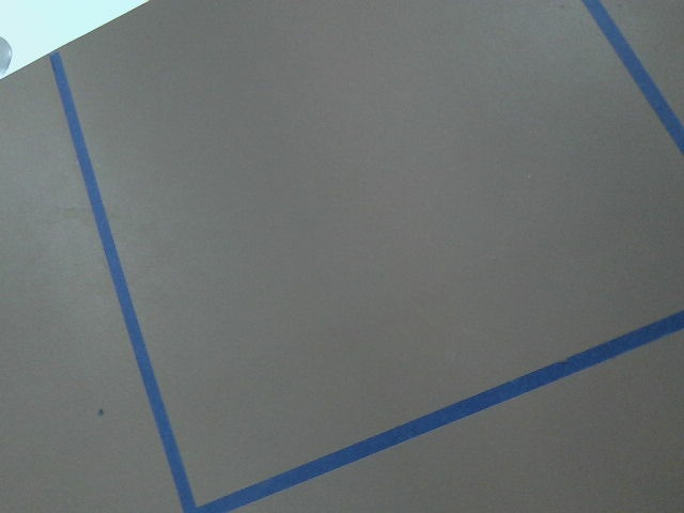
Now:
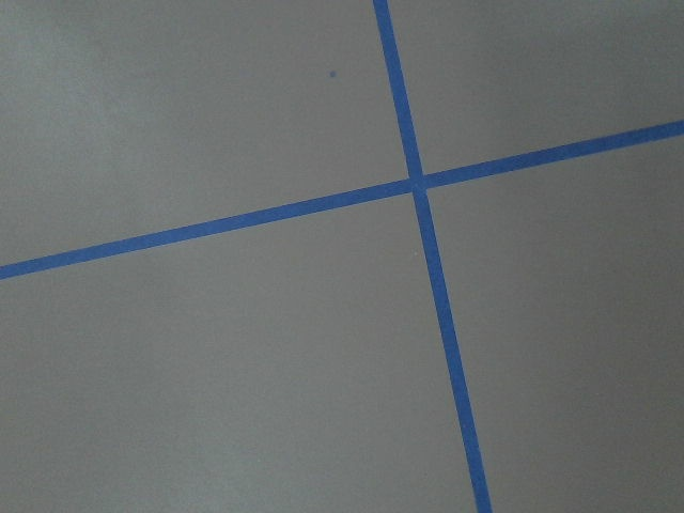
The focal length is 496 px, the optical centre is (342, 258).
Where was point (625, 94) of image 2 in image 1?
[378, 387]
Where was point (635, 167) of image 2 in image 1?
[403, 464]
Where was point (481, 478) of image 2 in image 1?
out of view
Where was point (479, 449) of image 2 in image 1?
out of view
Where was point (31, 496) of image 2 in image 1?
out of view
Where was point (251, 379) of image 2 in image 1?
out of view
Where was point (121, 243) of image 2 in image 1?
out of view
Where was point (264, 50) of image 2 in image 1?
[41, 393]
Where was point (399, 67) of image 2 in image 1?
[162, 392]
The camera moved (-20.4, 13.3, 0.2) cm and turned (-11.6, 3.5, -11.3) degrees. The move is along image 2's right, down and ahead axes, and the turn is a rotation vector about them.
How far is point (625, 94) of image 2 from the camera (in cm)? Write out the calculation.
Same point in image 1: (378, 387)
Lens distortion: small
Corrected for the turn = (378, 387) rotated by (11.6, -3.5, 11.3) degrees = (332, 286)
Shift in x = 332 - 625 = -293 px
Pixels from centre = 332 - 342 = -10 px
Depth = (focal length * move right - pixels from centre * move ahead) / shift = (496 * (-20.4) - (-10) * 0.2) / (-293) = (-10118.4 - (-2)) / (-293) = -10116.4 / (-293) = 34.5 cm
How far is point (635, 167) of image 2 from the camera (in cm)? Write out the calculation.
Same point in image 1: (403, 464)
Lens distortion: small
Corrected for the turn = (403, 464) rotated by (11.6, -3.5, 11.3) degrees = (340, 358)
Shift in x = 340 - 635 = -295 px
Pixels from centre = 340 - 342 = -2 px
Depth = (focal length * move right - pixels from centre * move ahead) / shift = (496 * (-20.4) - (-2) * 0.2) / (-295) = (-10118.4 - (-0.4)) / (-295) = -10118 / (-295) = 34.3 cm
